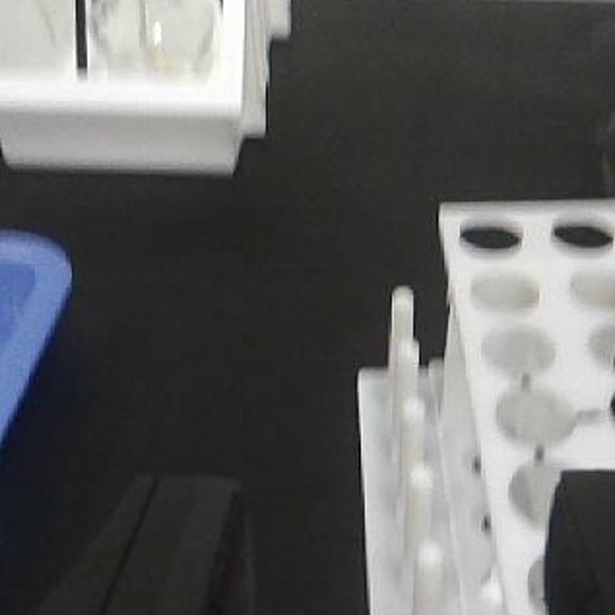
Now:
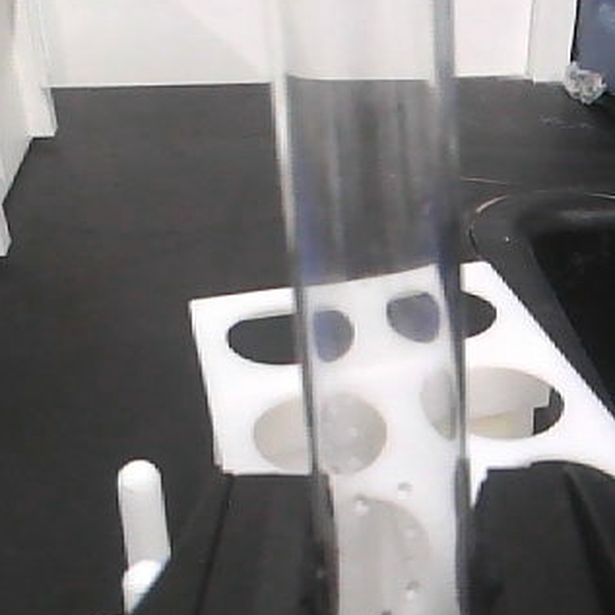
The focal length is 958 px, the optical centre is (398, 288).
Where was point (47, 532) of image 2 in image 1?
[308, 324]
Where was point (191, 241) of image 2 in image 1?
[391, 133]
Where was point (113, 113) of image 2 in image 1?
[331, 15]
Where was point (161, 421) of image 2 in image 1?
[374, 264]
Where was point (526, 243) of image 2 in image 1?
out of view
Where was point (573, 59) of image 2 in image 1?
out of view
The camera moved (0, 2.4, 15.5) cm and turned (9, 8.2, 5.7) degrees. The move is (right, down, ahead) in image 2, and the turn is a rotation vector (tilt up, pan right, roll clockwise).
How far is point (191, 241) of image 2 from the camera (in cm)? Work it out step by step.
Match in image 1: (391, 133)
Lens distortion: small
Without the rotation = (391, 133) rotated by (-9, -8.2, -5.7) degrees = (246, 292)
Parallax in x = 246 − 191 = 55 px
Pixels from centre = 246 − 398 = -152 px
Depth = (focal length × move right − pixels from centre × move ahead) ÷ parallax = (958 × 0 − (-152) × 15.5) ÷ 55 = (0 − (-2356)) ÷ 55 = 2356 ÷ 55 = 42.8 cm
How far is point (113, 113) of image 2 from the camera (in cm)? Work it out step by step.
Match in image 1: (331, 15)
Lens distortion: small
Without the rotation = (331, 15) rotated by (-9, -8.2, -5.7) degrees = (176, 182)
Parallax in y = 182 − 113 = 69 px
Pixels from centre = 182 − 288 = -106 px
Depth = (focal length × move down − pixels from centre × move ahead) ÷ parallax = (958 × 2.4 − (-106) × 15.5) ÷ 69 = (2299.2 − (-1643)) ÷ 69 = 3942.2 ÷ 69 = 57.1 cm
